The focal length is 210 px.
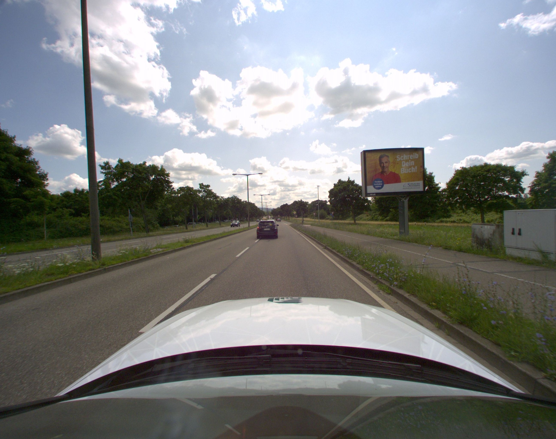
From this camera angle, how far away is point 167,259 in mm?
8502

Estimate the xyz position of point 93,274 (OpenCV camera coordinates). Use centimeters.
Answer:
(-529, 156, 584)

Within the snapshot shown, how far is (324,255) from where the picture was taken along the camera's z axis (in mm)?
8701

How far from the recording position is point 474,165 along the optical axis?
35.4 metres

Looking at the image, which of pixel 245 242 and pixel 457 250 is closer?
pixel 457 250

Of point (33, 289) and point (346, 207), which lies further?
point (346, 207)

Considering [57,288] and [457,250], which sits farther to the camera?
[457,250]

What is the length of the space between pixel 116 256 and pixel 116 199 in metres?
22.3

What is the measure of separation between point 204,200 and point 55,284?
48264 millimetres

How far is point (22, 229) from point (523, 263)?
34774 mm

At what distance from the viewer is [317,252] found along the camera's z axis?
31.6 feet

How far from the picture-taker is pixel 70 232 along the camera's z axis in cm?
2431

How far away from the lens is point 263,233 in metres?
15.9

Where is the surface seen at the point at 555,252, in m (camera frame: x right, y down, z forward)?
(6.80, 0.84, 5.17)

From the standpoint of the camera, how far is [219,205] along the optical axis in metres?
63.6

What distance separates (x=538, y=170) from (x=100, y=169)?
6405cm

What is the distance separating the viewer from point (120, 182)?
28.2m

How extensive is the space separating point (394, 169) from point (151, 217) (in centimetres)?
4333

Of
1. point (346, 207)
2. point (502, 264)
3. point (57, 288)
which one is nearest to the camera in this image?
point (57, 288)

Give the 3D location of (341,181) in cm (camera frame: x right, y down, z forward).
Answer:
(1425, -880, 4969)

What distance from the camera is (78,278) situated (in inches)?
213

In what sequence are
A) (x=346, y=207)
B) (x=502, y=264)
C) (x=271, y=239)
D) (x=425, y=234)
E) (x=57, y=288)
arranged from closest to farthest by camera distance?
(x=57, y=288) < (x=502, y=264) < (x=425, y=234) < (x=271, y=239) < (x=346, y=207)

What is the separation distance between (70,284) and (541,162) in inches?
2159
